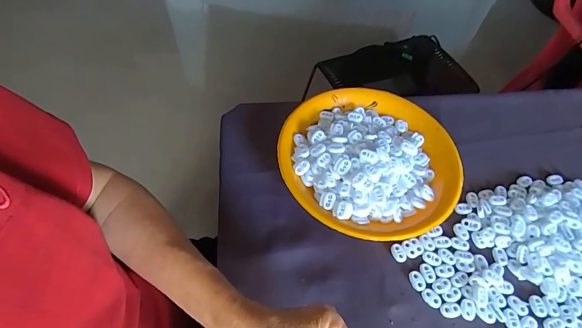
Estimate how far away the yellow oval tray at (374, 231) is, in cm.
43.7
